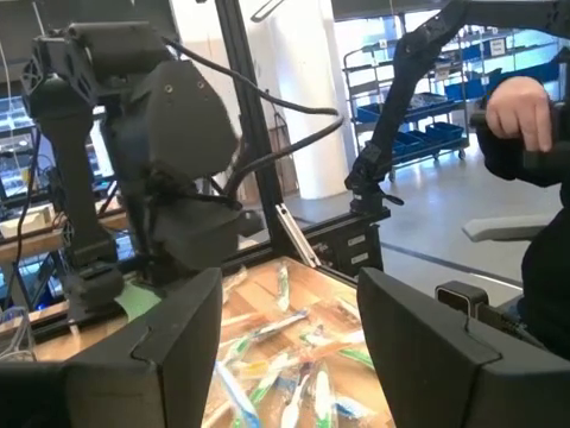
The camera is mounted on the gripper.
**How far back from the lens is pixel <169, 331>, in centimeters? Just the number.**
7

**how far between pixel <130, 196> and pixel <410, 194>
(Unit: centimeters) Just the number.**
435

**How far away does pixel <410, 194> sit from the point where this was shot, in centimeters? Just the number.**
438

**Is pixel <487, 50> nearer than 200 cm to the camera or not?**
no

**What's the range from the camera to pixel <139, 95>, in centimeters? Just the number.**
25

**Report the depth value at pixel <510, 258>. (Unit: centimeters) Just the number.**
243

